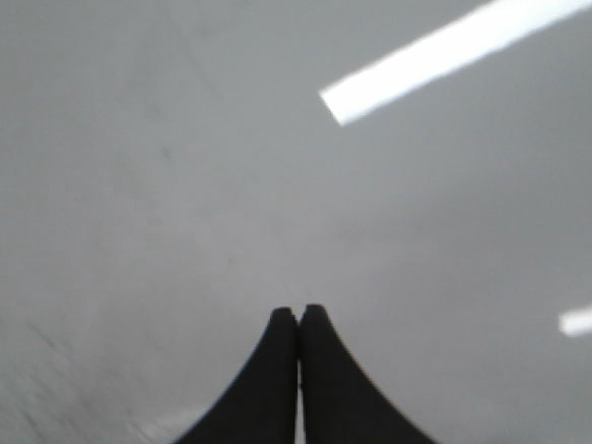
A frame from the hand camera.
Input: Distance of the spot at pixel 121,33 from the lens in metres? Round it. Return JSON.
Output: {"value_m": 0.32}
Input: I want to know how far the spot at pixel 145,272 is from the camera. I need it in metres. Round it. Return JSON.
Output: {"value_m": 0.30}
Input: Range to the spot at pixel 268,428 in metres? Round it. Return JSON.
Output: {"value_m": 0.07}
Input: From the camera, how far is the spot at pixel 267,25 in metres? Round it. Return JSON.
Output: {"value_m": 0.28}
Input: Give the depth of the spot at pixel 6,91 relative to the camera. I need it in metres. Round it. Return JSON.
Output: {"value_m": 0.36}
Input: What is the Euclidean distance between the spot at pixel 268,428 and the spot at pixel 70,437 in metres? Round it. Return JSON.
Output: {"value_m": 0.29}
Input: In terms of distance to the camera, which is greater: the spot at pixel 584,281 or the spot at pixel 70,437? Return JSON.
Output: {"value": "spot at pixel 70,437"}
